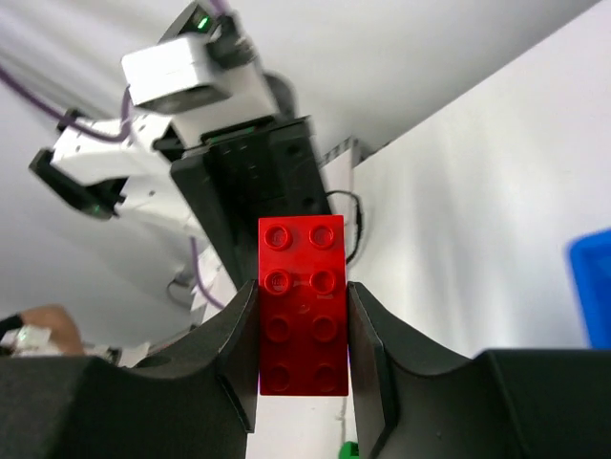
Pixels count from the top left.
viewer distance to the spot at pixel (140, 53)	0.172 m
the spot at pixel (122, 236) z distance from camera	1.318 m
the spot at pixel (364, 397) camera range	0.100 m
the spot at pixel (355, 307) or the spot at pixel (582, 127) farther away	The spot at pixel (582, 127)
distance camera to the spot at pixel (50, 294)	1.571 m
